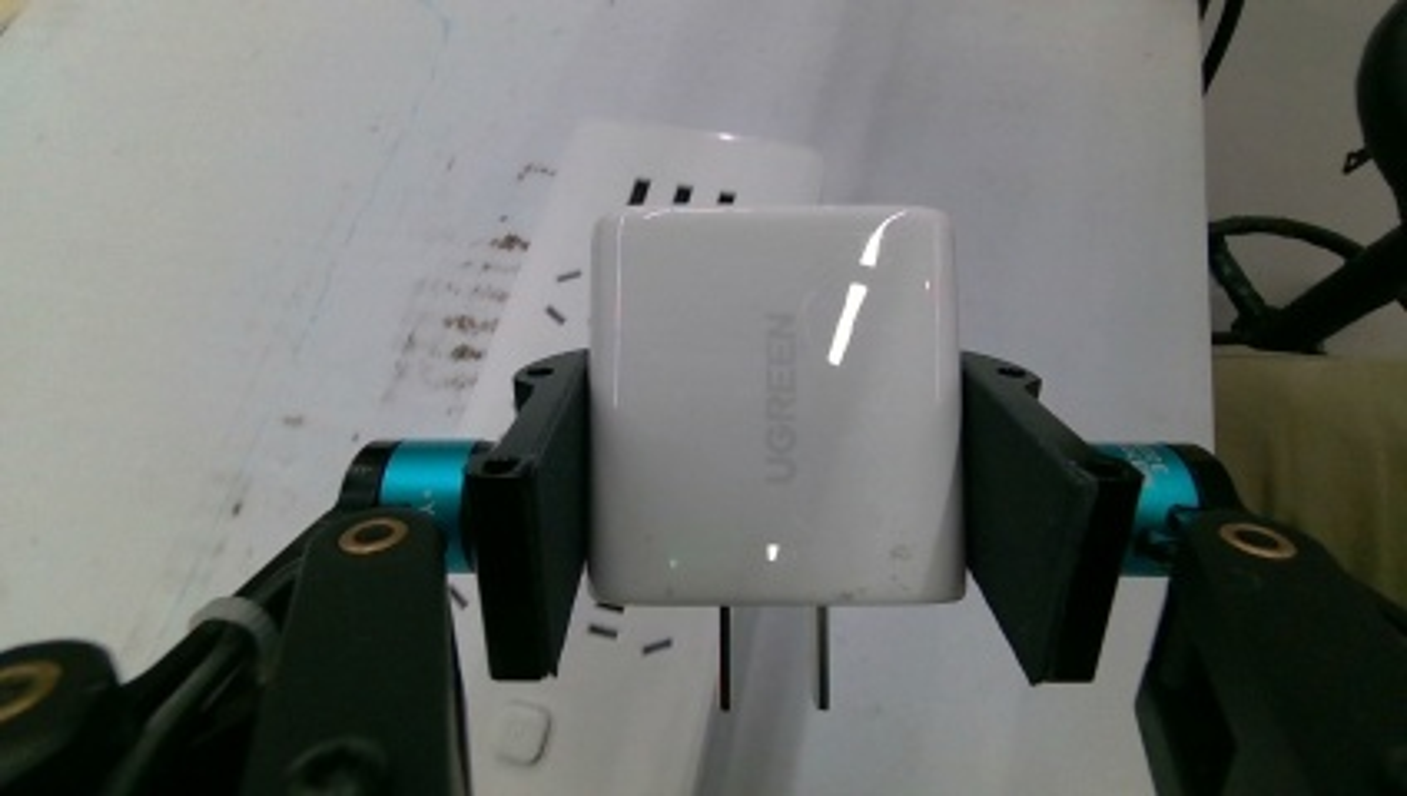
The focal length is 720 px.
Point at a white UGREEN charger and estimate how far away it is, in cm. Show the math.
Position in the image: (778, 389)
Edge pixels: (771, 211), (777, 603)
Span in pixels = √((777 - 771)² + (603 - 211)²) = 392 px
True span ≈ 4.3 cm
Distance from the camera = focal length × true span / span in pixels = 720 × 4.3 / 392 = 7.9 cm
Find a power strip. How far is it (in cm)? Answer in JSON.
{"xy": [598, 731], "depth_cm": 17.1}
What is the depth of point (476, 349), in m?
0.245
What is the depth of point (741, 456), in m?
0.078
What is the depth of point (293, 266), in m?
0.262
